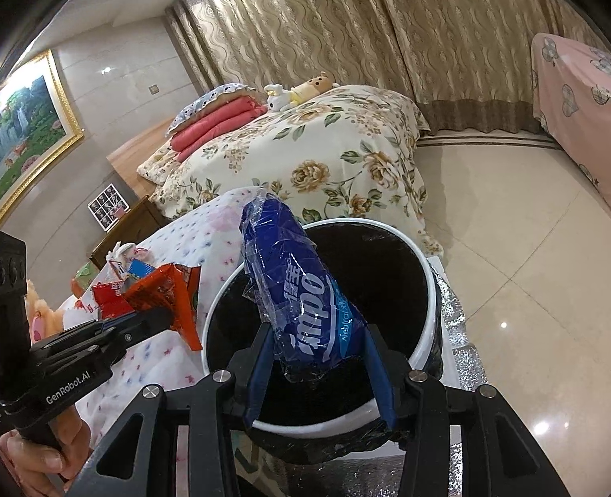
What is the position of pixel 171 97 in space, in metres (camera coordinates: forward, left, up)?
(1.737, 1.258, 1.424)

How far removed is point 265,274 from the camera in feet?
0.38

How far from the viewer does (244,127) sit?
3.739 ft

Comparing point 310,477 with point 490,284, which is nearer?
point 310,477

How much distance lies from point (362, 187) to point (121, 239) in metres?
1.36

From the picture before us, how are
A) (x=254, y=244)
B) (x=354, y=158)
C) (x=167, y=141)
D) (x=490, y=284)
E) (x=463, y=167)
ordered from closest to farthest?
(x=254, y=244), (x=490, y=284), (x=354, y=158), (x=463, y=167), (x=167, y=141)

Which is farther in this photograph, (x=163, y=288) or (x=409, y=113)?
(x=409, y=113)

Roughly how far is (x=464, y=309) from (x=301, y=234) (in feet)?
2.05

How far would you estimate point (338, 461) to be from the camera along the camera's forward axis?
26.2cm

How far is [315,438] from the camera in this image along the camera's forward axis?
120mm

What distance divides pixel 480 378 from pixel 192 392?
0.39 metres

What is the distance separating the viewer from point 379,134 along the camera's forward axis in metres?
0.71

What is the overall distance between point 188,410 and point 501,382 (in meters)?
0.63

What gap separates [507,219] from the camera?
0.70 meters

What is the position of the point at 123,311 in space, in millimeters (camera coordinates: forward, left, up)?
(224, 214, -68)

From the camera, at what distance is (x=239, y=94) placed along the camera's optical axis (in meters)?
1.20

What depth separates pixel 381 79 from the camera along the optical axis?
1.40m

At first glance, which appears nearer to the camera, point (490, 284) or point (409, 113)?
point (490, 284)

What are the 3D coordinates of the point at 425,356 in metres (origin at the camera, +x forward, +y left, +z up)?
(0.123, -0.071, -0.063)

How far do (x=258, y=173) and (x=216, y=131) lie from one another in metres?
0.59

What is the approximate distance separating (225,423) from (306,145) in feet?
2.79

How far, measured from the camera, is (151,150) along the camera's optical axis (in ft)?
4.98

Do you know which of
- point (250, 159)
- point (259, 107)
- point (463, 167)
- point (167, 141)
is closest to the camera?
point (250, 159)
